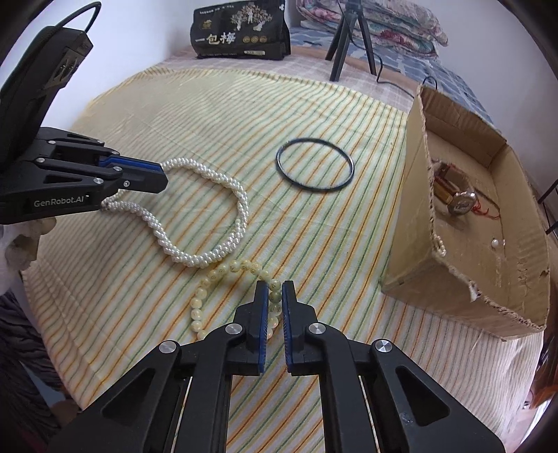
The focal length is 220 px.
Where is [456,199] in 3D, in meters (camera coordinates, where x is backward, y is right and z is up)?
(-0.137, 0.159, 0.028)

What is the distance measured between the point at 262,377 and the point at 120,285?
124 mm

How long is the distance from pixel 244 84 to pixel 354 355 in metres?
0.343

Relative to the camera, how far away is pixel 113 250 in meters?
0.146

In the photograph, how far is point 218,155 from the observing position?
188mm

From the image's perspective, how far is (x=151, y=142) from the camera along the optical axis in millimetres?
208

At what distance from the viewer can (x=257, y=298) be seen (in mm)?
101

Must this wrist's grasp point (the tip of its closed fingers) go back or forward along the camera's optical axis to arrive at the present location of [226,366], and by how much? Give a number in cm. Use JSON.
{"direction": "back", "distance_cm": 7.1}

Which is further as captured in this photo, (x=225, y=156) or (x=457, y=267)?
(x=225, y=156)

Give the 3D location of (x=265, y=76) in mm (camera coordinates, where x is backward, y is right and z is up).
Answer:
(-282, -14, 252)

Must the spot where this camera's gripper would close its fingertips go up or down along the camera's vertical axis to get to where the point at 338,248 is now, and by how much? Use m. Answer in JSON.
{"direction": "up", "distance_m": 0.025}

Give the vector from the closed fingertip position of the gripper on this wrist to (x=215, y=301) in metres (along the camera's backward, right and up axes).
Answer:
(0.000, -0.039, -0.008)

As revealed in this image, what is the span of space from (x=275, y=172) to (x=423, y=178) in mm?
116

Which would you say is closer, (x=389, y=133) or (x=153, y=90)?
(x=389, y=133)

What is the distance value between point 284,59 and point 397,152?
1.099ft

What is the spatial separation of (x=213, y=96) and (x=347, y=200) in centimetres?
23.7

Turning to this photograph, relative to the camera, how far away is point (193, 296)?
0.430ft

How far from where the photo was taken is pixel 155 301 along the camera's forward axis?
5.05 inches

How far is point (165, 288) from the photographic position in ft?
0.436

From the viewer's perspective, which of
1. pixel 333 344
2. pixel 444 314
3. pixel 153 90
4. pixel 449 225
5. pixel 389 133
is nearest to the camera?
pixel 333 344

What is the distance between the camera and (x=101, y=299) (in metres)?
0.126

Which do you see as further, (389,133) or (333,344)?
(389,133)

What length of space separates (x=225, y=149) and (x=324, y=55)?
0.412m

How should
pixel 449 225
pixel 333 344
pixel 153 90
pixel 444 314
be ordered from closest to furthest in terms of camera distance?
pixel 333 344, pixel 444 314, pixel 449 225, pixel 153 90

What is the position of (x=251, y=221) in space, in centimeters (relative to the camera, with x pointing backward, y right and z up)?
(-15.5, -1.6, 0.7)

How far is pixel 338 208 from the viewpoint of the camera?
0.158 metres

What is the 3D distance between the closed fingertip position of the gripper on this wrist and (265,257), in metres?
0.024
